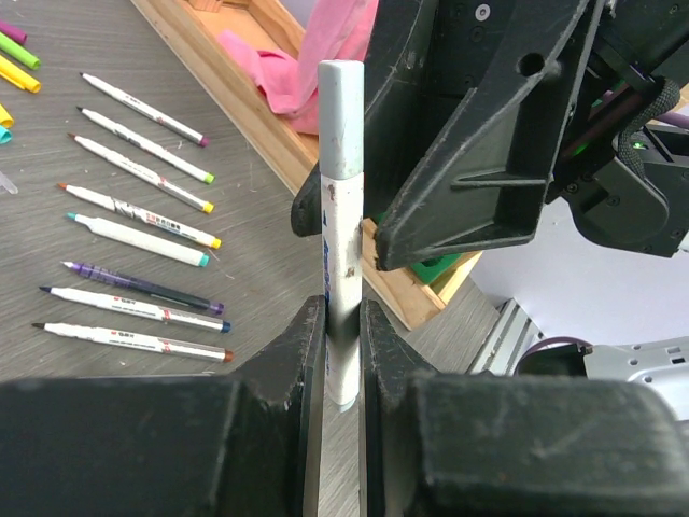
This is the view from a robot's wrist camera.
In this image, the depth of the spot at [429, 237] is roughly 133 mm.
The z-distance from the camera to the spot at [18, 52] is 371 mm.
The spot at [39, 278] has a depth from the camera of 289 mm.
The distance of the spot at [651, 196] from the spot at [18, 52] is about 499 mm.
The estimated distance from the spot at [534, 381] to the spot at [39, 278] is 341 mm.
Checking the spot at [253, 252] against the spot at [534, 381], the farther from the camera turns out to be the spot at [253, 252].
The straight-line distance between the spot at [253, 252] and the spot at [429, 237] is 312 mm.
